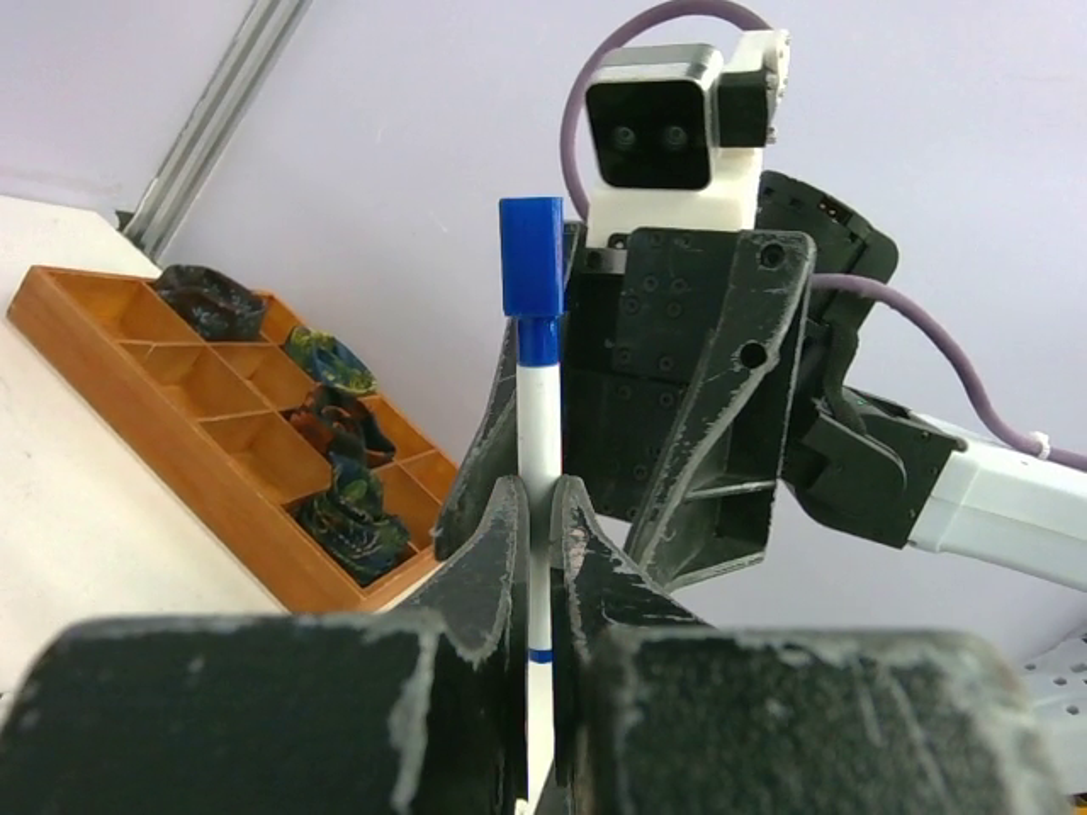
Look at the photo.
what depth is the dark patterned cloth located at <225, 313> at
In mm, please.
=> It's about 556 mm away.
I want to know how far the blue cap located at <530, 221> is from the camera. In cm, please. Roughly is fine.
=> The depth is 12 cm.
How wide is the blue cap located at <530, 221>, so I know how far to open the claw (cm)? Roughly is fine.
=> Roughly 1 cm.
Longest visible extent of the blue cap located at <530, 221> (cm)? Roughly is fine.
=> Roughly 2 cm at its longest.
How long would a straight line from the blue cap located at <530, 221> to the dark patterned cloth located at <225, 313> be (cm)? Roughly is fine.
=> It comes to 51 cm.
